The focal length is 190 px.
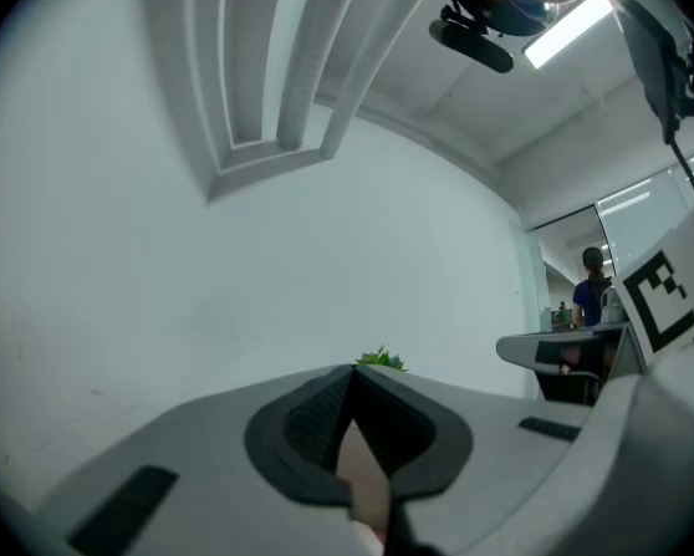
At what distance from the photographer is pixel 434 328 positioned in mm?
902

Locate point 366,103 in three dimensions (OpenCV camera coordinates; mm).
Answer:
(167, -1599, 1334)

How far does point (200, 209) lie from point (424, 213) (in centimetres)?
115.1

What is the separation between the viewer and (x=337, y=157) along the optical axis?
91.4 centimetres

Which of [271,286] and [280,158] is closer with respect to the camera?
[271,286]

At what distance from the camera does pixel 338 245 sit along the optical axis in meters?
0.807

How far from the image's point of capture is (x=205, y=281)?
23.31 inches

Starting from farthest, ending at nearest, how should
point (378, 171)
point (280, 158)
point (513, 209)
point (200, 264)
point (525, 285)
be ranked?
point (513, 209) → point (525, 285) → point (378, 171) → point (280, 158) → point (200, 264)

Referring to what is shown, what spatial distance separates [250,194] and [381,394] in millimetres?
866

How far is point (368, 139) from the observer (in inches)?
40.83

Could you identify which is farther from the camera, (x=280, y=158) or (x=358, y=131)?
(x=358, y=131)

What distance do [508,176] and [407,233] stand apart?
8.110 ft

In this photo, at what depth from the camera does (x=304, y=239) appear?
2.484 feet

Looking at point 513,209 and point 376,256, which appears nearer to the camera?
point 376,256

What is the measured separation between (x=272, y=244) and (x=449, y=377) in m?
1.102

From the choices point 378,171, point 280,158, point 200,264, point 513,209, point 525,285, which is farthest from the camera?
point 513,209

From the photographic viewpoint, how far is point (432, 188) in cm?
114.6

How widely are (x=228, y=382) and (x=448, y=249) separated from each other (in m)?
1.286

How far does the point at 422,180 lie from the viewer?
3.693ft

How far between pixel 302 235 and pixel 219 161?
1.693 ft

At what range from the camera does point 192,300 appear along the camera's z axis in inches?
22.14

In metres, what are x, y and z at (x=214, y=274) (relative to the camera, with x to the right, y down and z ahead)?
(-0.486, -0.012, 0.608)

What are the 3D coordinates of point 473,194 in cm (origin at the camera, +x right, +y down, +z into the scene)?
(110.5, -73.1, 136.8)
